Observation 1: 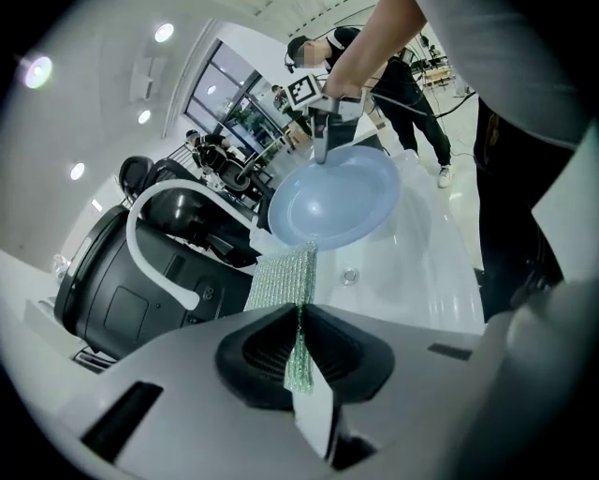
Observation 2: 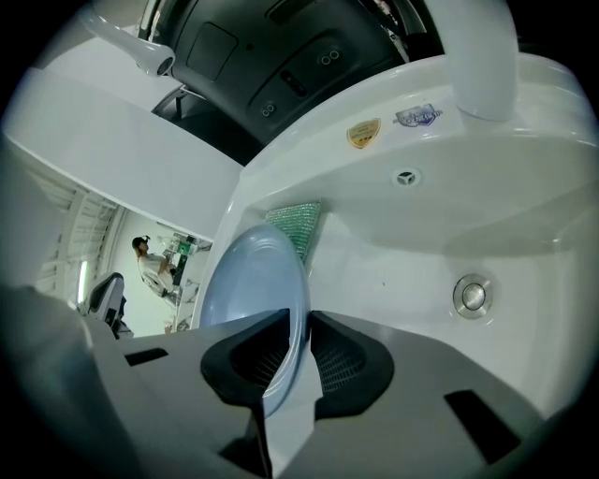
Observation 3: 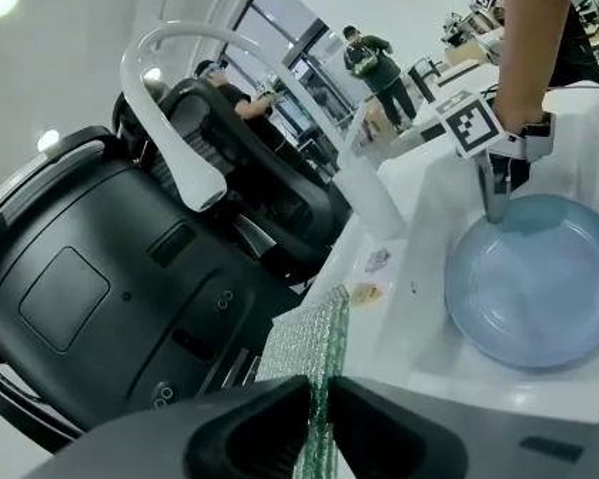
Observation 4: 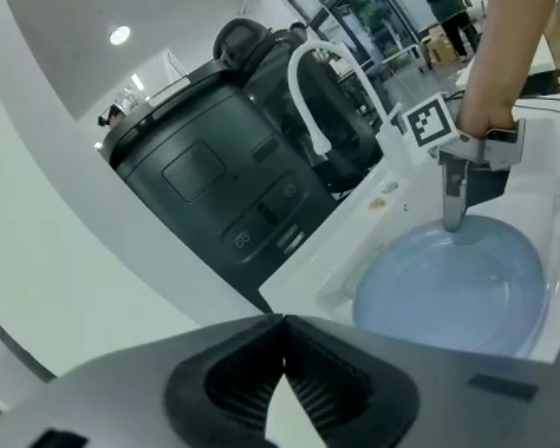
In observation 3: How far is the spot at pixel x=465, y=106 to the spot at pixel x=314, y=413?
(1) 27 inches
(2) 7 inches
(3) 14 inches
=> (3)
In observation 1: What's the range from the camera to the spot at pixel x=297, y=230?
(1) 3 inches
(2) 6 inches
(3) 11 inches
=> (3)
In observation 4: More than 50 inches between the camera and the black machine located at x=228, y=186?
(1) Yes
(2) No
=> (2)
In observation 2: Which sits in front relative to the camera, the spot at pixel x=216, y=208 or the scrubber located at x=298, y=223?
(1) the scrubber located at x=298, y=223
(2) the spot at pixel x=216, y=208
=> (1)
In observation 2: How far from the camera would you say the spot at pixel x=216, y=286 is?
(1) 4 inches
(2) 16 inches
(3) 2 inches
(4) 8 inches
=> (4)
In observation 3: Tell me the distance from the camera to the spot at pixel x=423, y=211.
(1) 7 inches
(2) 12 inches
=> (2)
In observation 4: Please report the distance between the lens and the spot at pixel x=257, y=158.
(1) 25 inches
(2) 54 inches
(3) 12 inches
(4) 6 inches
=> (1)
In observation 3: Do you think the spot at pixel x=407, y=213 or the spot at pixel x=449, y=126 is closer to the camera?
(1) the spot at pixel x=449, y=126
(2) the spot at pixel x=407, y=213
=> (1)
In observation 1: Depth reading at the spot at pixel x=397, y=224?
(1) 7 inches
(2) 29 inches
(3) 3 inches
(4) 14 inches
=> (4)
